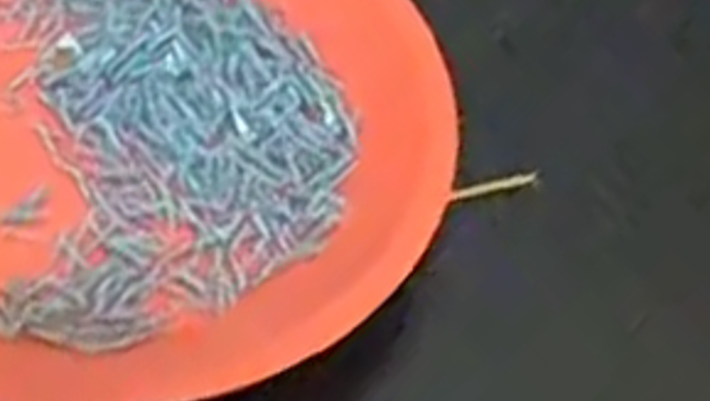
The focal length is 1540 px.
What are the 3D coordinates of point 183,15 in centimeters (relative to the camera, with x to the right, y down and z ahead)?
(-5.1, -5.4, 45.1)

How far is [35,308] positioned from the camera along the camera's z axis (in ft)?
1.27

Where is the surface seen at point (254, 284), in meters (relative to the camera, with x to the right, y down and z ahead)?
(-0.026, 0.022, 0.403)

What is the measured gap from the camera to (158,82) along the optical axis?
0.43m

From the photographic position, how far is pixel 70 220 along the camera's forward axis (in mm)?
408

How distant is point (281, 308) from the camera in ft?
1.28

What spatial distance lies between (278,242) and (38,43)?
0.10 metres

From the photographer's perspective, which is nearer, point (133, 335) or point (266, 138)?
point (133, 335)

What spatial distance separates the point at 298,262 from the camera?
40.5 centimetres

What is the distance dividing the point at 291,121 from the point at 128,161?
0.157ft

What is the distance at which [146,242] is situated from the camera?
1.329ft

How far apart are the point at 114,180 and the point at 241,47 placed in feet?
0.19

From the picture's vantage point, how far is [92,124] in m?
0.43

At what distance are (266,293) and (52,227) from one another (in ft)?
0.20

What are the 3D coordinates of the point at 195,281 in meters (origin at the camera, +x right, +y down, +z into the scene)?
(-0.042, 0.021, 0.401)

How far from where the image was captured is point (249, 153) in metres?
0.43

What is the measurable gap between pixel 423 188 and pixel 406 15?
0.06 metres

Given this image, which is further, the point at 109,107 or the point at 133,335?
the point at 109,107

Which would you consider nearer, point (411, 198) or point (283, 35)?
point (411, 198)

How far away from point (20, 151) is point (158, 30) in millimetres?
56

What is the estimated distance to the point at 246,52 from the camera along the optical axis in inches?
17.56
